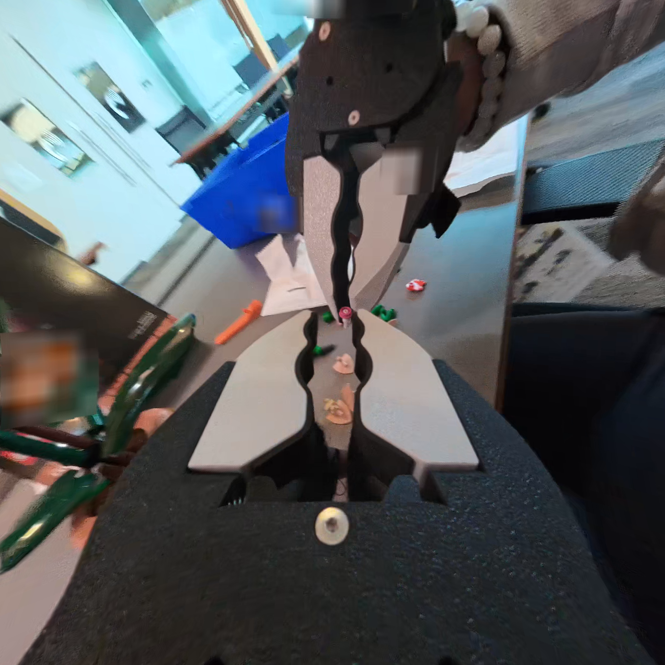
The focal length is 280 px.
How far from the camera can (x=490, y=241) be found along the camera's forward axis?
0.22 m

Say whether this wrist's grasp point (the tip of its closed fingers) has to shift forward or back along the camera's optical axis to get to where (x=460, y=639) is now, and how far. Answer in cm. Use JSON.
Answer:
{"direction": "back", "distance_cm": 10.6}

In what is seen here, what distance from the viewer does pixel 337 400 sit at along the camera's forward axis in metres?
0.21

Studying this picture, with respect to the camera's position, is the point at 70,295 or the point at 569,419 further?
the point at 70,295

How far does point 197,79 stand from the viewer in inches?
173.22

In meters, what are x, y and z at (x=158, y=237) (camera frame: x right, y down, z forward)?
(-2.772, -1.509, 4.444)

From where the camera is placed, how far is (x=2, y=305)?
0.26 m

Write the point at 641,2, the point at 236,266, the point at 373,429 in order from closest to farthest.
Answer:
the point at 373,429
the point at 641,2
the point at 236,266

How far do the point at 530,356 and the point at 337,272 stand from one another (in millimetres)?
228

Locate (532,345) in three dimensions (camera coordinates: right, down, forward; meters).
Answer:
(0.199, 0.013, 0.278)

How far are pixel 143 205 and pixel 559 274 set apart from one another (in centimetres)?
529.2

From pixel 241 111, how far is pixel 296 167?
2.50 m

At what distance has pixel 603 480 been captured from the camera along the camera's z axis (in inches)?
7.79

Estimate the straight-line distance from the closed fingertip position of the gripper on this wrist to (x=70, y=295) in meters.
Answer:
0.31

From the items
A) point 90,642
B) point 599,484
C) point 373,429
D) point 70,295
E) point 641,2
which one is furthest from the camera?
point 70,295

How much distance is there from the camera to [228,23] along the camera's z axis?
4542 millimetres

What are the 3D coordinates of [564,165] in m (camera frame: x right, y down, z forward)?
(0.256, -0.184, 0.308)

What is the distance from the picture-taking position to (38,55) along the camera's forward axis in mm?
3352

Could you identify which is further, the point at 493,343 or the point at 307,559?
the point at 493,343

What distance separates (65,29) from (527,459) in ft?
20.38

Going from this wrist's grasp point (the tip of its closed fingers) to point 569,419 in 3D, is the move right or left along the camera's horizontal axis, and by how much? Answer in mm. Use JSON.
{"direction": "right", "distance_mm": 199}

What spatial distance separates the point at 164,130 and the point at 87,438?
11.152 ft

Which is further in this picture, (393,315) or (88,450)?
(393,315)

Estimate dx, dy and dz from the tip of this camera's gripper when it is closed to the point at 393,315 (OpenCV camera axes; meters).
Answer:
(0.049, -0.005, 0.081)

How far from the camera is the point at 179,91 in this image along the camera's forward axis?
4.52 m

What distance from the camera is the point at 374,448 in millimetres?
69

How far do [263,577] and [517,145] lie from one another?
36.9 cm
